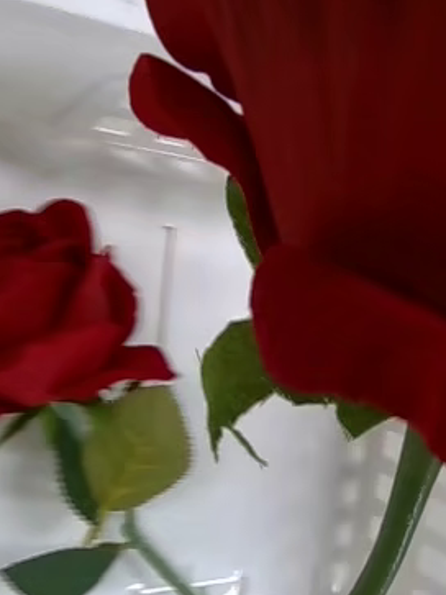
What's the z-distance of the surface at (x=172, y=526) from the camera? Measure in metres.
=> It's 0.316 metres away.
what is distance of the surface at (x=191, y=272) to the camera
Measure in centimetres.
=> Roughly 31.0 centimetres from the viewpoint.
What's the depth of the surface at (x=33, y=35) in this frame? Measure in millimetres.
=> Looks like 185 millimetres.
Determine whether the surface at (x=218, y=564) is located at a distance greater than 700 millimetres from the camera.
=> No
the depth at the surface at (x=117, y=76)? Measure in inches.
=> About 8.1 inches from the camera.
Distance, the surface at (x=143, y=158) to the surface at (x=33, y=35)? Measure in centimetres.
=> Around 10.4 centimetres, point to point.
